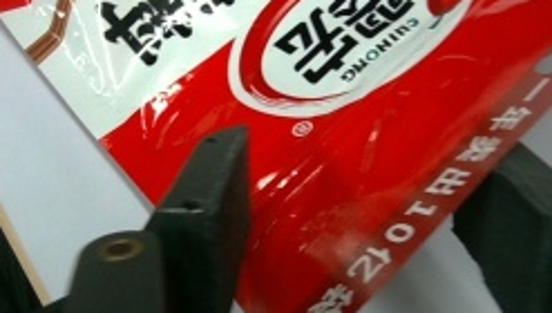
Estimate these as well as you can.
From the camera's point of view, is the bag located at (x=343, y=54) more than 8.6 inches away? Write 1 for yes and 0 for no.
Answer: 0
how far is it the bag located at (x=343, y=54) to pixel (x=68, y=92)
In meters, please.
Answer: approximately 0.085 meters
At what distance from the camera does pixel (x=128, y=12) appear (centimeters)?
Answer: approximately 15.8 centimeters
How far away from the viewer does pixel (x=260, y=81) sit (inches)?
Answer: approximately 5.9 inches
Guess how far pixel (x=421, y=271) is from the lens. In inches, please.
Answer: approximately 5.2 inches
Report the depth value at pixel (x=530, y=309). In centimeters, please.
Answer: approximately 7.3 centimeters
